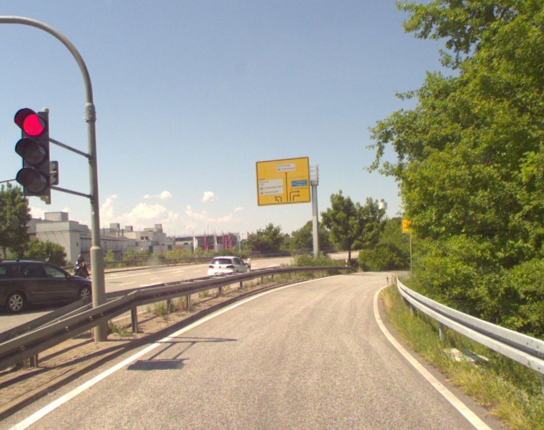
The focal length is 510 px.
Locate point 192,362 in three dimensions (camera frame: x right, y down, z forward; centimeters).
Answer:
(-119, 213, 720)

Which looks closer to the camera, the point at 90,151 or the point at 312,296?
the point at 90,151

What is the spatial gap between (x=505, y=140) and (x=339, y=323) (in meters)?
5.29

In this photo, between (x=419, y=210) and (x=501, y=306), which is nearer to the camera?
(x=501, y=306)

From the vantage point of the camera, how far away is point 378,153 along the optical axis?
13.9 metres

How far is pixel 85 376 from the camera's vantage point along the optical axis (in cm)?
621

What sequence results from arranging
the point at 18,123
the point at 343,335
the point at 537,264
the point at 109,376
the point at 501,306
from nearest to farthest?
1. the point at 109,376
2. the point at 18,123
3. the point at 537,264
4. the point at 501,306
5. the point at 343,335

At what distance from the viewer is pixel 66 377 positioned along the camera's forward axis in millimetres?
5914

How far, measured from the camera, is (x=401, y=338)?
9.39 meters

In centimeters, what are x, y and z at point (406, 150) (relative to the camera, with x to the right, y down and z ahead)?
(354, -167, 1410)

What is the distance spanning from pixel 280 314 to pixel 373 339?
4325mm

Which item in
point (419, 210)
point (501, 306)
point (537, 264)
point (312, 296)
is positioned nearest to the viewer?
point (537, 264)

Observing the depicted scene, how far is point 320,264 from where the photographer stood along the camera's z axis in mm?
38015

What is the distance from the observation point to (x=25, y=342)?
5946mm

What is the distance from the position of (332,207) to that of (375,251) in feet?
35.4

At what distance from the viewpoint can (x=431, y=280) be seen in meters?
13.0

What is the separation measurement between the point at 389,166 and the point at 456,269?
572 cm

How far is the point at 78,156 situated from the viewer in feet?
26.8

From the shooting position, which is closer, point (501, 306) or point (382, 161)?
point (501, 306)

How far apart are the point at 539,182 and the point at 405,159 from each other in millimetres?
6637

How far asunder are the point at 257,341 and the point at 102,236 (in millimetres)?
3352

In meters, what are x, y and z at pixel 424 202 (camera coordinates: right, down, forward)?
(3.43, -0.25, 11.99)

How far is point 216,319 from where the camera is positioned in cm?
1216
